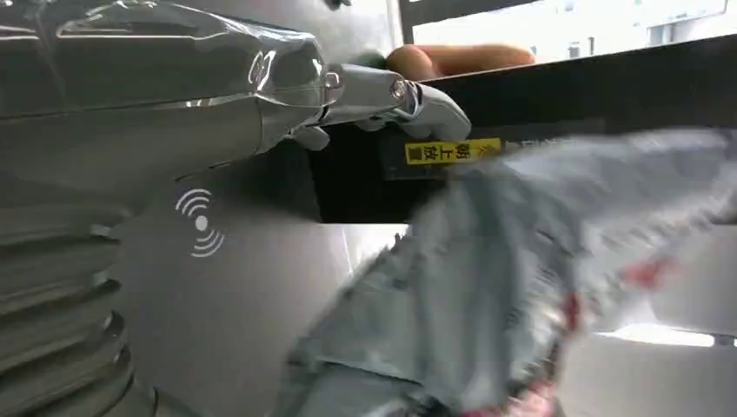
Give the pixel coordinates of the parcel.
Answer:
(539, 270)

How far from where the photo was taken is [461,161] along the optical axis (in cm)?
34.6

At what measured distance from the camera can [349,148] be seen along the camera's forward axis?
1.310 feet
